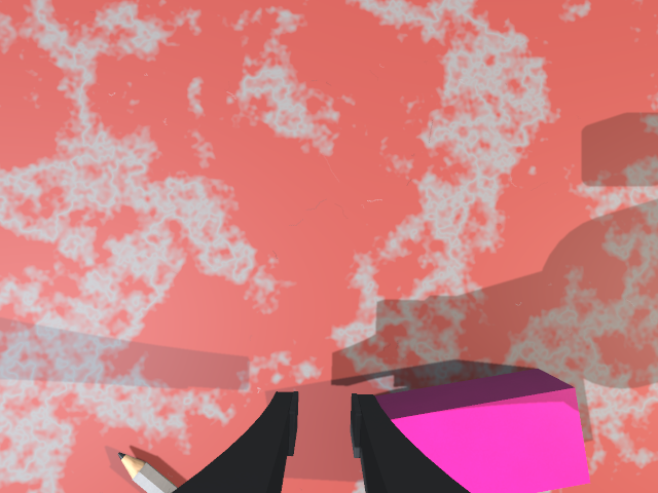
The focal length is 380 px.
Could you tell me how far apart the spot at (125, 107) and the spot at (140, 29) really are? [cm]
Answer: 3.6 cm
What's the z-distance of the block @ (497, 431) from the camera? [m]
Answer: 0.148 m
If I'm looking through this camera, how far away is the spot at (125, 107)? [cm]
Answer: 16.9 cm
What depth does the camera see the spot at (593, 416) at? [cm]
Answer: 17.4 cm
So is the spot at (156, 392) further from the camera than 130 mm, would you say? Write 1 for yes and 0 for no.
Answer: 1
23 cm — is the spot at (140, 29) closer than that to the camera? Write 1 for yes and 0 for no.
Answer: 1
